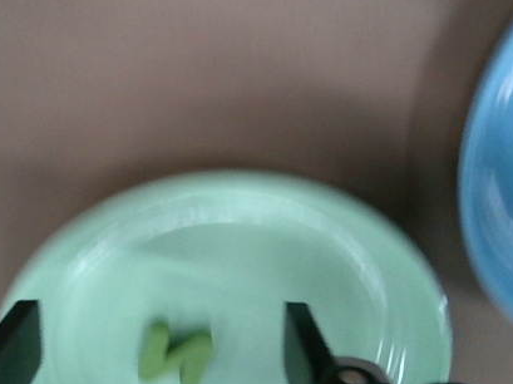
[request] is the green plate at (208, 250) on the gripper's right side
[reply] Yes.
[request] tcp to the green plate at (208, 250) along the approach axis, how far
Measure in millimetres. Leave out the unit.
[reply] 46
